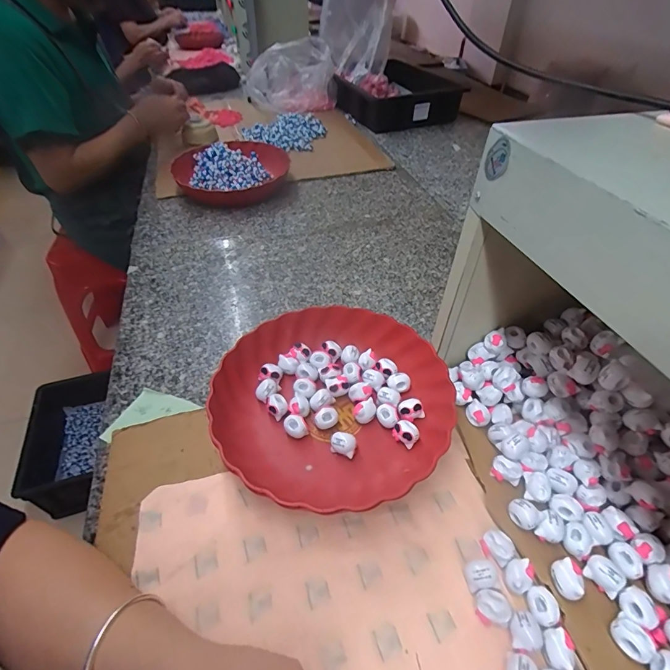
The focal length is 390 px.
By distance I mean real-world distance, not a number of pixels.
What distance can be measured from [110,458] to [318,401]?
214mm

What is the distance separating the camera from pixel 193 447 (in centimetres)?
39.5

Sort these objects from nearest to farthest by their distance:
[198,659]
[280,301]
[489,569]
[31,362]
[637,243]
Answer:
[637,243] → [198,659] → [489,569] → [280,301] → [31,362]

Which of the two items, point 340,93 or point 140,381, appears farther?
point 340,93

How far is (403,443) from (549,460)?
0.132 meters

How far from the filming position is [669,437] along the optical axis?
32.9 centimetres

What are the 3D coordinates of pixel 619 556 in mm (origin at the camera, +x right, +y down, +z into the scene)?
(223, 174, 303)

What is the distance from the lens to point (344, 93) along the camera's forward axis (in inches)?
41.70

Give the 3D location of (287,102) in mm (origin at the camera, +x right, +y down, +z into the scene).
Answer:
(-132, -650, 1077)

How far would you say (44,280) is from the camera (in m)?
1.333

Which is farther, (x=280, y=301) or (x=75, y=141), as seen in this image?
(x=75, y=141)

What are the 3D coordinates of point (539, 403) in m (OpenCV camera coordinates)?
(0.202, 0.068, 0.381)

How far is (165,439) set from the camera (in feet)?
1.312

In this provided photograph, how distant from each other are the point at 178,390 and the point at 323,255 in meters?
0.323

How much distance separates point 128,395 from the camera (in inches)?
17.49

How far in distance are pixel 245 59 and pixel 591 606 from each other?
1608 millimetres

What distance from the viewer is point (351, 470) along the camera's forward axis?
1.223 ft

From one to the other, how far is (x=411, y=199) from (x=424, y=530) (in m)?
0.632

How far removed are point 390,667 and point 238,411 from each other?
0.818 feet

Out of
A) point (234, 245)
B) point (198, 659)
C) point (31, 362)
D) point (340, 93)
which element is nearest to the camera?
point (198, 659)

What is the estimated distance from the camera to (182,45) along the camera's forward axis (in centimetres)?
159.6

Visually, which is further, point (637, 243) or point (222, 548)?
point (222, 548)

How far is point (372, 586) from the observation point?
312mm
